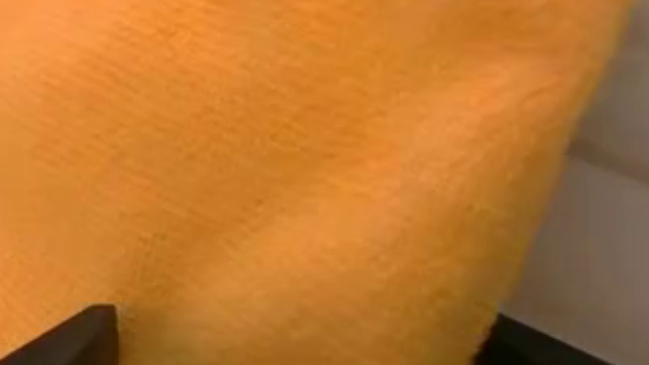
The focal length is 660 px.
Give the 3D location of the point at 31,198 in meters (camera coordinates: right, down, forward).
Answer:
(-0.064, 0.003, 0.138)

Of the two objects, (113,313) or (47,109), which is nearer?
(113,313)

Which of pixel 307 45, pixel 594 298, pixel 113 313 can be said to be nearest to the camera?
pixel 113 313

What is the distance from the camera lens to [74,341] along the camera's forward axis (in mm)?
83

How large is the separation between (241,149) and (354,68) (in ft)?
0.080

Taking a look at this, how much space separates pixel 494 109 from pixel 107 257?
3.01 inches

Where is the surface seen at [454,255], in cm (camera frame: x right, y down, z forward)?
(1.9, 1.1, 10.4)

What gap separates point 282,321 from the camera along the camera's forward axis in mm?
107

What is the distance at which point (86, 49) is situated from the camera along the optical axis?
13.7 cm

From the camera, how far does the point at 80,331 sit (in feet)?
0.288

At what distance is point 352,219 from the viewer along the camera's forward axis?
109mm

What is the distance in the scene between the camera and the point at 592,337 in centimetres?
14.0

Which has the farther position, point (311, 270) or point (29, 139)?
point (29, 139)

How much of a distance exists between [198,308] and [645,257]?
3.50 inches

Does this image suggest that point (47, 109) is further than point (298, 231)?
Yes

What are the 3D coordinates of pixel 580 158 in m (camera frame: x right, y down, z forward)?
(0.053, -0.005, 0.149)

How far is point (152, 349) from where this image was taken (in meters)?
0.117

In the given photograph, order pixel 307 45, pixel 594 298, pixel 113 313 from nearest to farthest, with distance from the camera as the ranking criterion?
pixel 113 313
pixel 307 45
pixel 594 298

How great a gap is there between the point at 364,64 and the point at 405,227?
1.19 inches

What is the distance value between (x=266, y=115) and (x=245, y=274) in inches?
1.15

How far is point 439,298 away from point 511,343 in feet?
0.046

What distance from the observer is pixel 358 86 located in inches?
4.59

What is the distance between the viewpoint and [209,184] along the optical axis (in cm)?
12.1
